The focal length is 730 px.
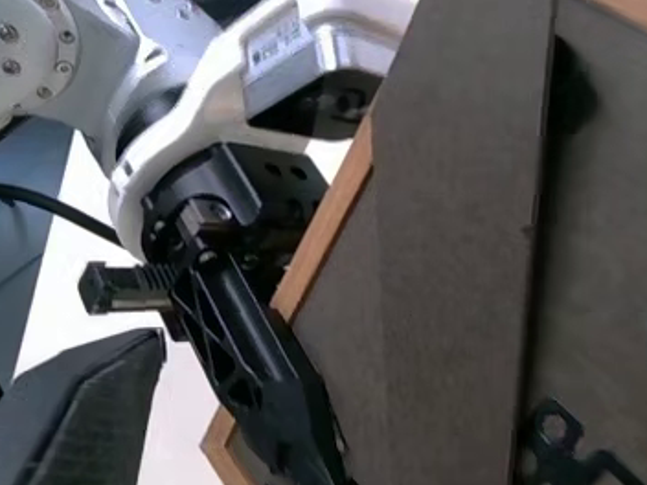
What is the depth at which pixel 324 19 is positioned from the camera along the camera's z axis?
179 millimetres

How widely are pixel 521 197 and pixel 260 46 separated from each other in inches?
3.46

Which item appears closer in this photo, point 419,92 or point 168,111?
point 419,92

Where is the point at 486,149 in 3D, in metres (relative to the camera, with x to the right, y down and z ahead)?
(0.032, -0.018, 0.143)

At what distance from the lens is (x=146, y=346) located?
0.307ft

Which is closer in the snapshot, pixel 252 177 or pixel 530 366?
pixel 530 366

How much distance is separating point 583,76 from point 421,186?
0.126 ft

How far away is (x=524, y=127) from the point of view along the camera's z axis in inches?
5.37

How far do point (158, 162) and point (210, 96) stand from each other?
0.026m

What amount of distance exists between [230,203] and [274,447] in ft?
0.222

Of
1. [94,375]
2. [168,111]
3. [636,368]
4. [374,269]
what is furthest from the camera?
[168,111]

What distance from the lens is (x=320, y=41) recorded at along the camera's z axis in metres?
0.180

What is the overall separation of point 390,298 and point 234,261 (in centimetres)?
5.7

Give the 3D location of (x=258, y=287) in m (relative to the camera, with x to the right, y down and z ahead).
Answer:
(-0.018, 0.013, 0.200)

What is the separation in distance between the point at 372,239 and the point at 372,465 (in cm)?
5.4

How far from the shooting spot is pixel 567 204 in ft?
0.445

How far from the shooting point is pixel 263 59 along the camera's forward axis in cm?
19.0

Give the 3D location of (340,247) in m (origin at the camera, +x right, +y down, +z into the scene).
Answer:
(0.004, 0.001, 0.181)

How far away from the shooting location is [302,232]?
8.21 inches

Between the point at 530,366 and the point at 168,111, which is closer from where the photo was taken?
the point at 530,366

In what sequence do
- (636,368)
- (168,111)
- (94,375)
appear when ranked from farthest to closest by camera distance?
(168,111), (636,368), (94,375)

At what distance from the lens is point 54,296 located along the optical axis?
1.457 feet

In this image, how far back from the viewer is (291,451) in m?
0.178
